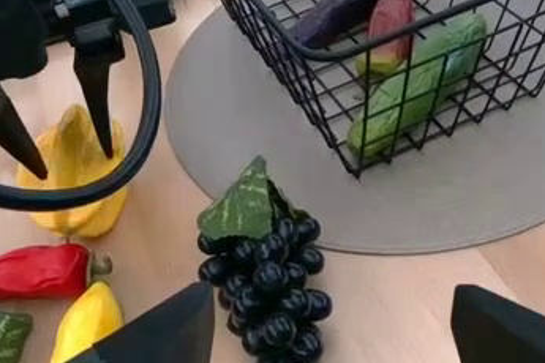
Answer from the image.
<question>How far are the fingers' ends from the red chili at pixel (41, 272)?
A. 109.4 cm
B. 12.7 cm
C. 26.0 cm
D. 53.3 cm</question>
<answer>C</answer>
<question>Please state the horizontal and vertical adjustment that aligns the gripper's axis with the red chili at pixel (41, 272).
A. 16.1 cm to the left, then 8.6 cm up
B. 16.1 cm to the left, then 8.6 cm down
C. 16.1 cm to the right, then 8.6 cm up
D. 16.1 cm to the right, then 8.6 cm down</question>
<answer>B</answer>
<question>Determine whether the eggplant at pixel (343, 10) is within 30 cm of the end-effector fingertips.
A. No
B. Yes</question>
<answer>A</answer>
